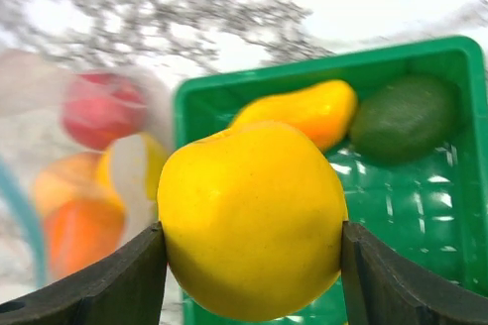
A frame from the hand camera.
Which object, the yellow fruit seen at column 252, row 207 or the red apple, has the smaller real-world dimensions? yellow fruit
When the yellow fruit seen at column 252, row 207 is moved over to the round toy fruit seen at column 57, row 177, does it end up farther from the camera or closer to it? farther
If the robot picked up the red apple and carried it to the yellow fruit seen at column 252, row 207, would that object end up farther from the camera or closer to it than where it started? closer
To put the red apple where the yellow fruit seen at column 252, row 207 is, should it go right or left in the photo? right
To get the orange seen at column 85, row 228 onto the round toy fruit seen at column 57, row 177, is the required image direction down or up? up
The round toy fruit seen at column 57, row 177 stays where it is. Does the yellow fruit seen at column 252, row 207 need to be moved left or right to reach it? left
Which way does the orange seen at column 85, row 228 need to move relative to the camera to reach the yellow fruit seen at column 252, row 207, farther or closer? closer
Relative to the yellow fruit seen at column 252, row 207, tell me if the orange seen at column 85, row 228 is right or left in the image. left
